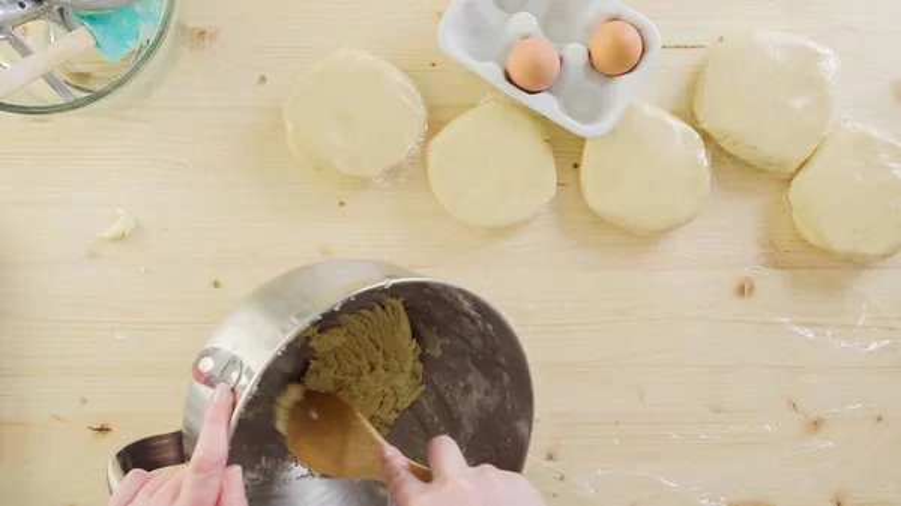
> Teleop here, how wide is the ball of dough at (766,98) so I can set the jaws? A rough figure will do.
13 cm
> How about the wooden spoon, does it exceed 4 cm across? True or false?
True
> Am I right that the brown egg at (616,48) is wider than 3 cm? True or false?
True
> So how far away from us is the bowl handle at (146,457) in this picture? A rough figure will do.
96 cm
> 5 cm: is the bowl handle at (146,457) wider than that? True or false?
False
